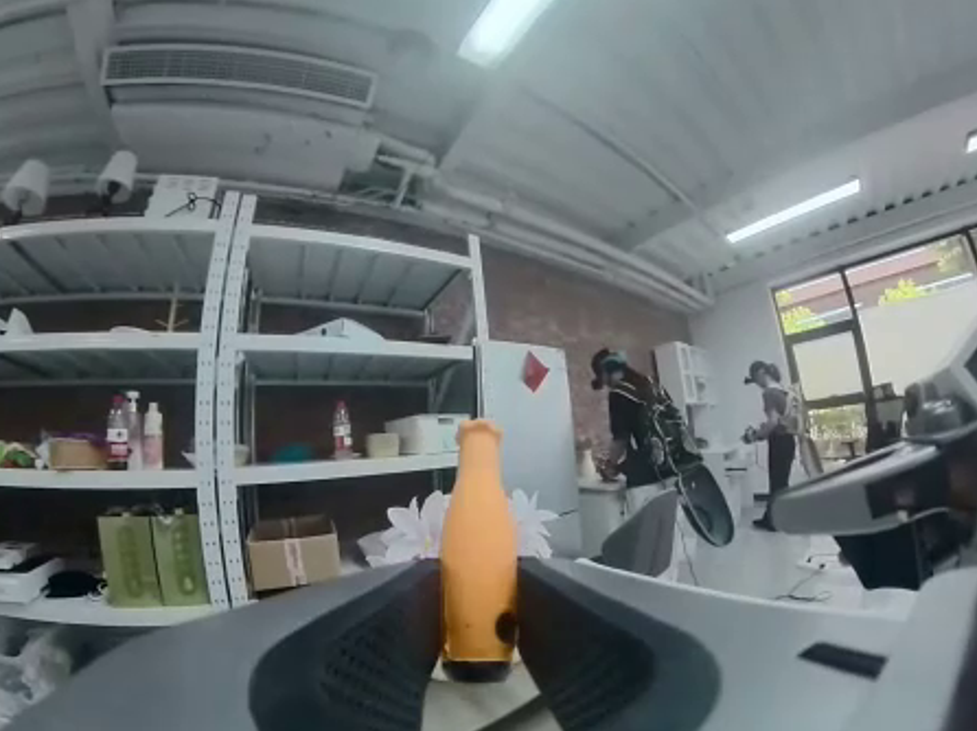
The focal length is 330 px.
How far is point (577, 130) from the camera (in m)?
1.645
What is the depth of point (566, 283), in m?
2.719
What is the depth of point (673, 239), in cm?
278.9
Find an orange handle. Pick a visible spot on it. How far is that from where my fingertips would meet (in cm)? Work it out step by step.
Where the fingertips would meet: at (485, 554), depth ≈ 11.0 cm
Orange handle: at (478, 563), depth ≈ 9.9 cm
Ahead = object depth - fingertip depth = 9.9 - 11.0 = -1.1 cm
Right of the fingertips ≈ -0.3 cm
Down from the fingertips ≈ -0.2 cm
Straight-line distance = √(ahead² + right² + down²) = √((-1.1)² + (-0.3)² + (-0.2)²) = 1.2 cm
